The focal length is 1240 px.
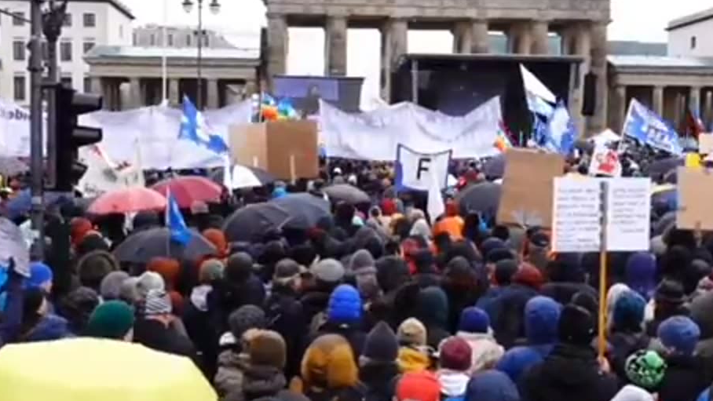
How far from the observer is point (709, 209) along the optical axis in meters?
10.4

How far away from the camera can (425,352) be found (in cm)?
615

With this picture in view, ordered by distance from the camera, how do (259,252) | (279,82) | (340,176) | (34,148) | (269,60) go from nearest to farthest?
(259,252)
(34,148)
(340,176)
(279,82)
(269,60)

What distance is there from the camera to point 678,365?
233 inches

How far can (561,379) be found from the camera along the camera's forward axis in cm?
552

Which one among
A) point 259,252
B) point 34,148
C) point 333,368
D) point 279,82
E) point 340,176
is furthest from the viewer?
point 279,82

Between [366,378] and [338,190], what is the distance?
891 cm

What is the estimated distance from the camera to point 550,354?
18.7ft

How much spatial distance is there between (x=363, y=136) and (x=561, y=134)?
3.18 metres

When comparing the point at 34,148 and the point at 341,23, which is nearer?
the point at 34,148

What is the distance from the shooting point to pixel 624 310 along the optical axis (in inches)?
261

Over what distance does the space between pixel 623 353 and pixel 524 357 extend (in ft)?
2.29

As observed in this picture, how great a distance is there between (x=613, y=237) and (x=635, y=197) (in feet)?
0.90

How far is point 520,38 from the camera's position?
235 ft

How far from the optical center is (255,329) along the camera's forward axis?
614 cm

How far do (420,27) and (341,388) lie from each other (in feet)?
226

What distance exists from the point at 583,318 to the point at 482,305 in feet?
6.84

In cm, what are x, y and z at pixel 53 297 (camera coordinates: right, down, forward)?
(-212, 68, 872)

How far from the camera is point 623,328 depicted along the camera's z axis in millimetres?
6685

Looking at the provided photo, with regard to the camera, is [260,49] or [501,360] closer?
[501,360]

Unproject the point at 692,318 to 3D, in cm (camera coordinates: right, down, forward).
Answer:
(178, 63, 659)

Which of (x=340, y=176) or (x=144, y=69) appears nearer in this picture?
(x=340, y=176)

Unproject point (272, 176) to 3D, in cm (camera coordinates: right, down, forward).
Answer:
(-110, -32, 1635)
